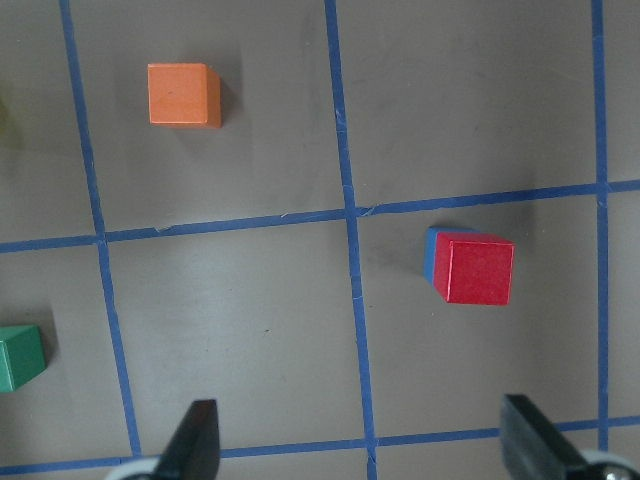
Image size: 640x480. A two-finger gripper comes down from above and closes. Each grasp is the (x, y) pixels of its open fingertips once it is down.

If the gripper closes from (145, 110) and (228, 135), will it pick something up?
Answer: Yes

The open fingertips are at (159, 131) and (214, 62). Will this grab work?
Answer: Yes

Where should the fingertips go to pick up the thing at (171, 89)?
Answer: [[145, 100], [233, 99]]

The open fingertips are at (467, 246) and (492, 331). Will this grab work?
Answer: No

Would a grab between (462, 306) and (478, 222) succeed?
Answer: Yes

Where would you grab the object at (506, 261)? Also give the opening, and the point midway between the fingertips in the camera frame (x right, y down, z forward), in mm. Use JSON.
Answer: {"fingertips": [[422, 250], [514, 276]], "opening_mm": 78, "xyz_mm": [119, 19, 379]}

